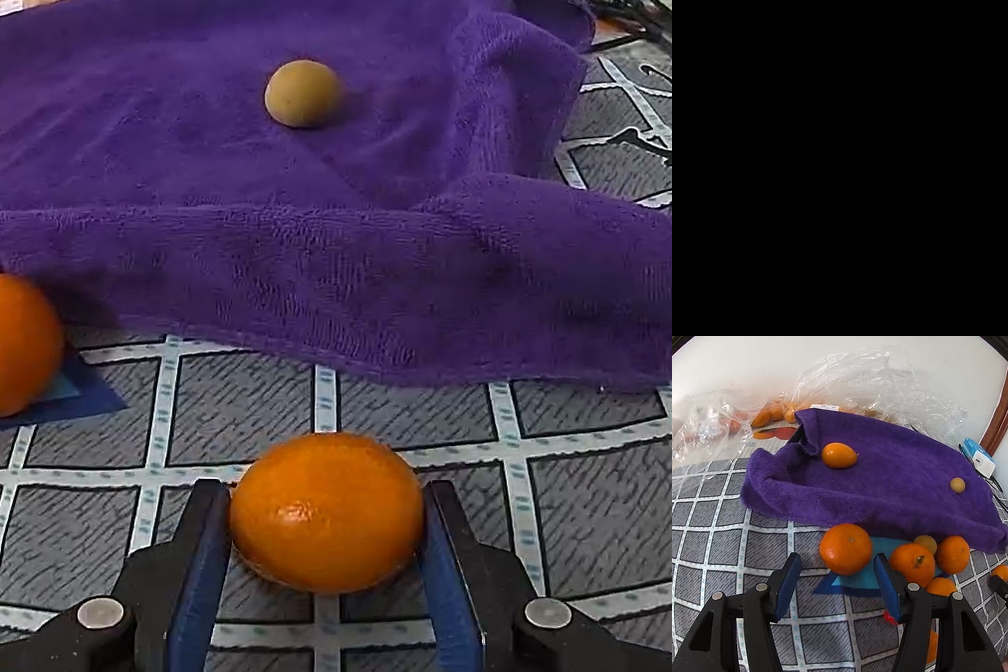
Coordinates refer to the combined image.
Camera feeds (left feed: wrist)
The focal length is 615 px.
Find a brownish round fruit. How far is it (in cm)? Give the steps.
Position in the image: (302, 94)
Endpoints: (265, 94), (344, 94)
Size in the image = 344 − 265 = 79 px
Physical size ≈ 2.9 cm
Distance = focal length × physical size ÷ size in the image = 615 × 2.9 ÷ 79 = 22.6 cm
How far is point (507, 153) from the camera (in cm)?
15.2
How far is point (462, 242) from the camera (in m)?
0.129
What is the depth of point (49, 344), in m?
0.155
